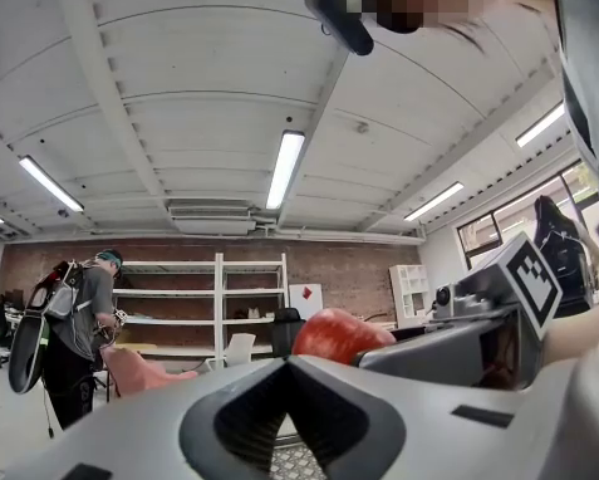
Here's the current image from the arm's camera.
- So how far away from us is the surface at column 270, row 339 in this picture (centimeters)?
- The depth is 273.5 centimeters.
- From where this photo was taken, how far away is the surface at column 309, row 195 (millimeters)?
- Maybe 3024 millimeters.
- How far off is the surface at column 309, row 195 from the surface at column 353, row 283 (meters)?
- The distance is about 1.985 meters.
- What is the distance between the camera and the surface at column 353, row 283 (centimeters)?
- Roughly 377.2 centimeters.
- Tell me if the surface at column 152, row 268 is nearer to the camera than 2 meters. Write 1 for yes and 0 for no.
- 0
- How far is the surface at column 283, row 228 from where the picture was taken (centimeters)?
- It's about 370.3 centimeters away.
